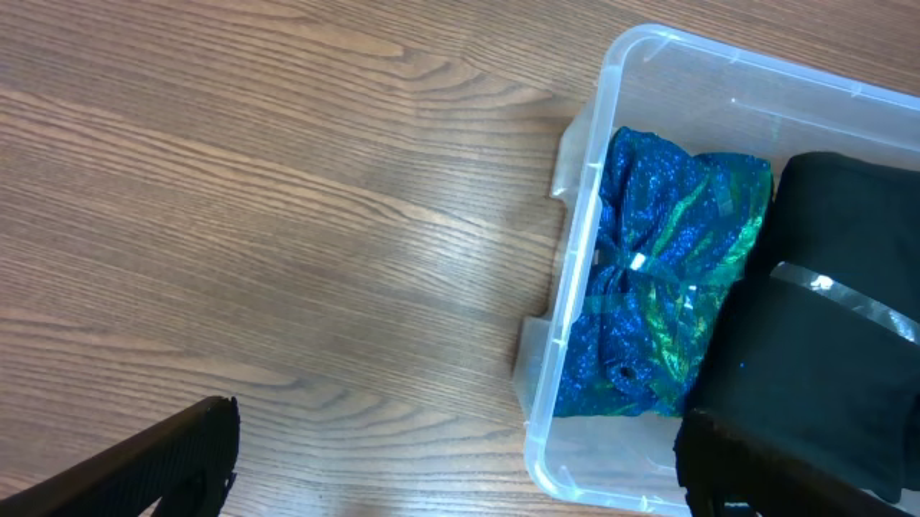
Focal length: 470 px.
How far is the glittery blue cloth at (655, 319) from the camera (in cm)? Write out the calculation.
Actual size ≈ 19.5 cm
Opposite edges: (634, 414), (693, 156)
Apparent size = √((693 − 634)² + (414 − 156)²) = 265 px
Depth = focal length × actual size / apparent size = 470 × 19.5 / 265 = 34.6 cm
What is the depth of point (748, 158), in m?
0.356
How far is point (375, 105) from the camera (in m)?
0.382
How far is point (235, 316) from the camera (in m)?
0.372
